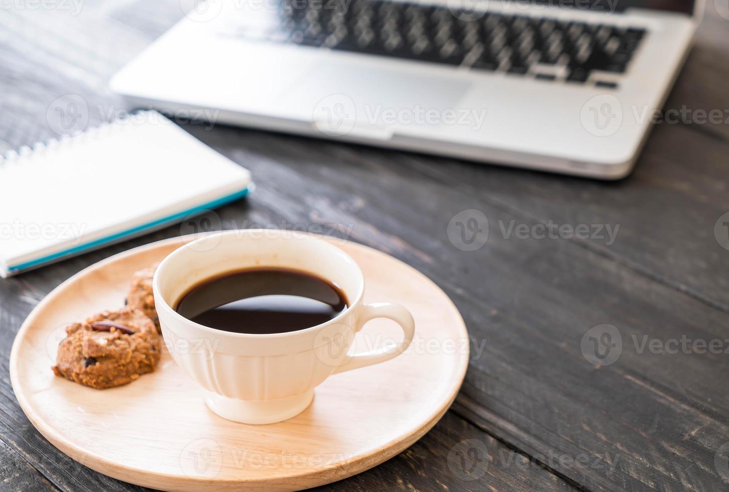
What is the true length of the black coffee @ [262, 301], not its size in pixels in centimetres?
7.3 cm
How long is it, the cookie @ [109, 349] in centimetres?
4.8 cm
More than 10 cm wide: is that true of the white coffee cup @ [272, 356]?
no
